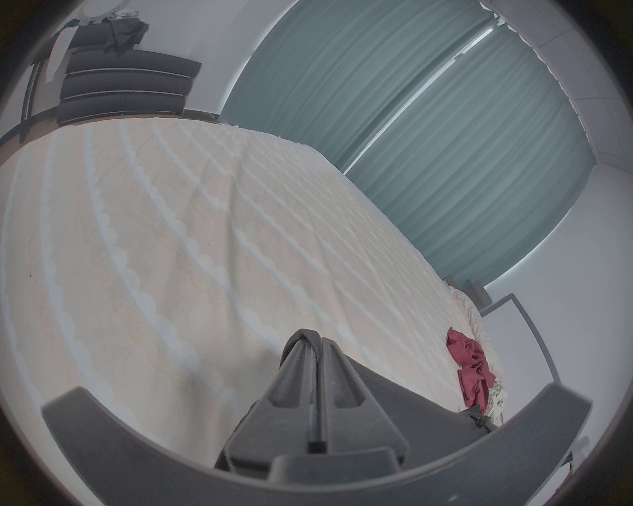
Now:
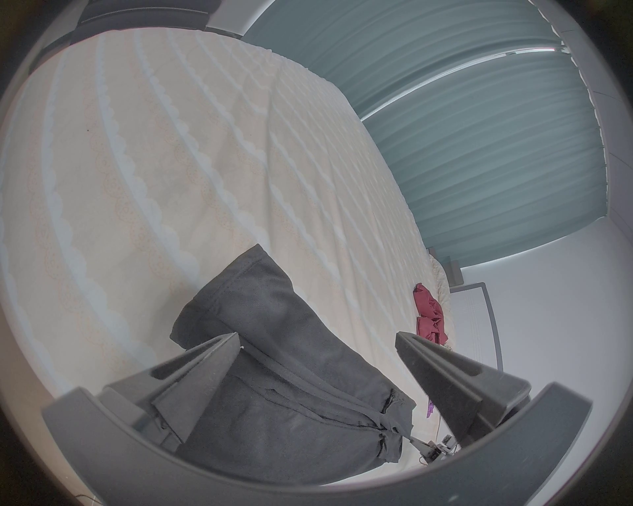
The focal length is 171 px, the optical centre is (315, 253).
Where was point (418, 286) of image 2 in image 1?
[450, 333]
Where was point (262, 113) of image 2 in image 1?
[224, 207]
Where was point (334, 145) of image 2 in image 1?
[320, 215]
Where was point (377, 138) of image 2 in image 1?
[364, 186]
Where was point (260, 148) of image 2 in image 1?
[222, 260]
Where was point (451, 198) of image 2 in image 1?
[453, 222]
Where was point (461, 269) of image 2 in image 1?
[485, 287]
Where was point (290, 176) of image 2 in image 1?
[267, 284]
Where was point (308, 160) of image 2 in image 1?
[290, 250]
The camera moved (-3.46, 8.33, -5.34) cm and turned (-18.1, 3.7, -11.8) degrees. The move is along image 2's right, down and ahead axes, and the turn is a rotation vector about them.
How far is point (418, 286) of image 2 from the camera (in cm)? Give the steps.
Same point in image 1: (450, 333)
Lens distortion: too large to triangulate
Depth by eye ~ 70.6 cm
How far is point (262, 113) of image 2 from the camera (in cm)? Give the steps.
Same point in image 1: (224, 207)
Lens distortion: too large to triangulate
Depth by eye ~ 24.8 cm
